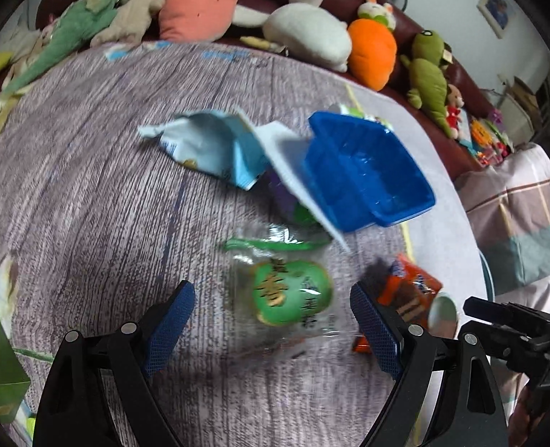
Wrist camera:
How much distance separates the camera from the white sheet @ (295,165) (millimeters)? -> 221 mm.
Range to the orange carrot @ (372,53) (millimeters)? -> 598 mm.
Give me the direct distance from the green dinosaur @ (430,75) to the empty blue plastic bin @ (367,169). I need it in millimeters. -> 872 mm.
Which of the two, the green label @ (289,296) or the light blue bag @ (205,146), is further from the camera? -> The light blue bag.
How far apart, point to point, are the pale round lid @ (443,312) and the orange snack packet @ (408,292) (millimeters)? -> 91 mm.
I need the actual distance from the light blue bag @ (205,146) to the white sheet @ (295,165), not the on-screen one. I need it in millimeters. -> 94 mm.
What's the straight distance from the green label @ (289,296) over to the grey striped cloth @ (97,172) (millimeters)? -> 198 mm.
